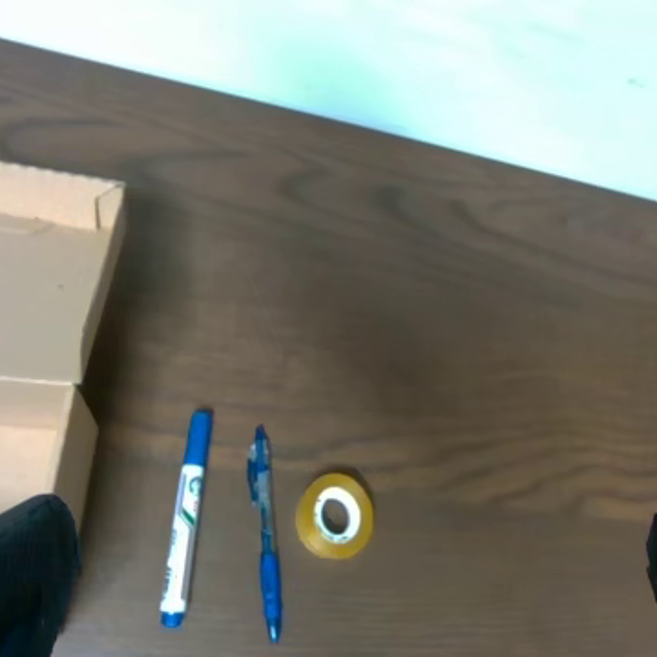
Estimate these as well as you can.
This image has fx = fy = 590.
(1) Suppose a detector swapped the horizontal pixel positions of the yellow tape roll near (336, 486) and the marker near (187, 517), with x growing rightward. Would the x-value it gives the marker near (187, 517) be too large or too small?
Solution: too large
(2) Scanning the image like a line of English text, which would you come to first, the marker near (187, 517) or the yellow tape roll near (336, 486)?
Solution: the marker
